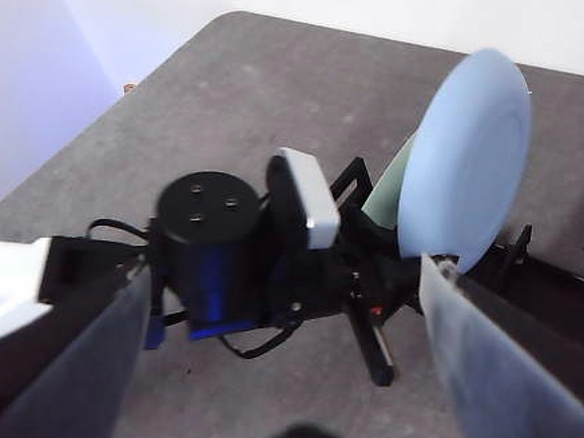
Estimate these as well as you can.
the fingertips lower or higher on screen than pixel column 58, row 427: higher
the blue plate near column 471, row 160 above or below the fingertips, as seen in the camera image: above
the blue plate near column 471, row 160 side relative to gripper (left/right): right
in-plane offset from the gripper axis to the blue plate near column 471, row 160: right 12 cm, down 8 cm
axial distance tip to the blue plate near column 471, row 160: 26 cm
